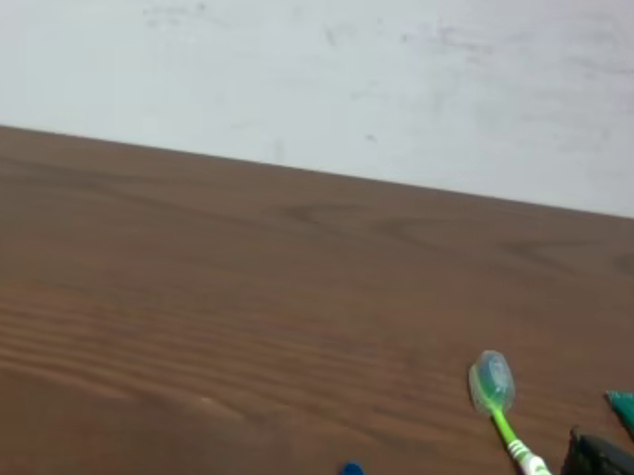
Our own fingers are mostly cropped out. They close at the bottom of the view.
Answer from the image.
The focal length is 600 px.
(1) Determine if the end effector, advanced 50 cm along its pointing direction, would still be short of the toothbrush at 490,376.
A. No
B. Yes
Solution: A
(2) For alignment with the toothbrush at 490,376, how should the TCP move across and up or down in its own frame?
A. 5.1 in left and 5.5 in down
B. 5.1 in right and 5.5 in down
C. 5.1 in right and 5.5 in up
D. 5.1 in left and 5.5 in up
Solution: B
